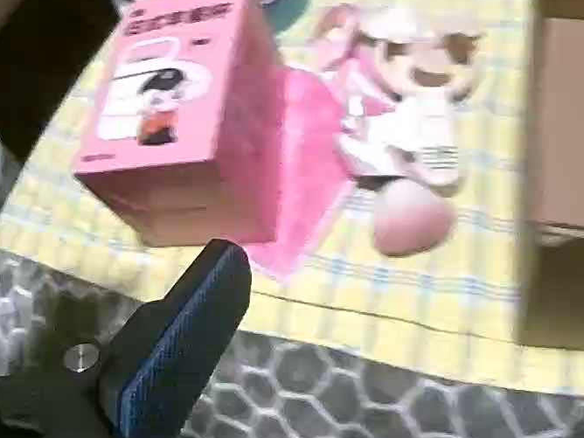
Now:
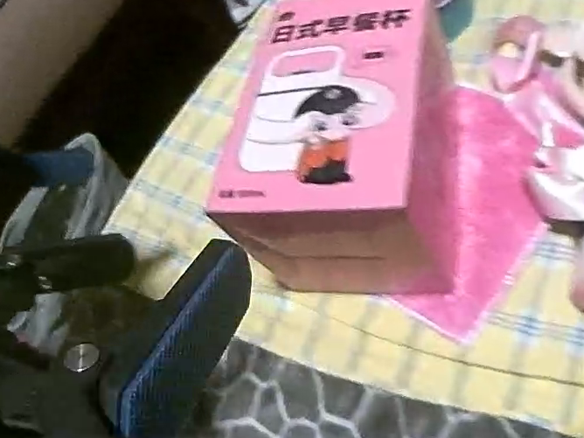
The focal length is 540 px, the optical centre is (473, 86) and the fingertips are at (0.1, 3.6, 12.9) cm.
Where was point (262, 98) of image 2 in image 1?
[116, 81]
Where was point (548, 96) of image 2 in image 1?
[361, 72]
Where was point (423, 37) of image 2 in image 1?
[241, 26]
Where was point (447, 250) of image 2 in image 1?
[268, 205]
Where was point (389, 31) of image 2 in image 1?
[214, 21]
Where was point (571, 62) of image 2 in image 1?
[382, 42]
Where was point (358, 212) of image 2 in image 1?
[178, 167]
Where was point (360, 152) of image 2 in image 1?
[183, 119]
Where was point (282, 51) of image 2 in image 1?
[134, 42]
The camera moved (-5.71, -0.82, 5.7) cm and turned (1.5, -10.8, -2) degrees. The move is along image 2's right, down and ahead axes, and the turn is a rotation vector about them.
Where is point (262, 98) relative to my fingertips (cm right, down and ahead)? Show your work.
In image 1: (116, 81)
Lens distortion: too large to triangulate
Estimated depth ≈ 26.1 cm
Right of the camera ≈ -10.8 cm
Down from the camera ≈ 0.6 cm
Offset = (right, down, depth) - fingertips = (-10.8, 0.6, 26.1) - (0.1, 3.6, 12.9) = (-10.9, -3.0, 13.2) cm
Between the fingers? no
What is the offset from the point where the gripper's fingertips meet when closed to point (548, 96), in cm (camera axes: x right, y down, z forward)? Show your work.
In image 1: (361, 72)
Lens distortion: small
Corrected for the turn = (361, 72) rotated by (-1.5, 10.8, 2) degrees = (465, 84)
Parallax in x = 465 - 548 = -83 px
Pixels from centre = 465 - 473 = -8 px
Depth = (focal length * move right - pixels from centre * move ahead) / parallax = (540 * (-5.71) - (-8) * 5.7) / (-83) = (-3083.4 - (-45.6)) / (-83) = -3037.8 / (-83) = 36.6 cm
Right of the camera = (x - centre x) * depth / focal length = (548 - 473) * 36.6 / 540 = 5.1 cm
Down from the camera = (y - centre y) * depth / focal length = (96 - 86) * 36.6 / 540 = 0.7 cm
Offset = (right, down, depth) - fingertips = (5.1, 0.7, 36.6) - (0.1, 3.6, 12.9) = (5.0, -2.9, 23.7) cm
Between the fingers? no
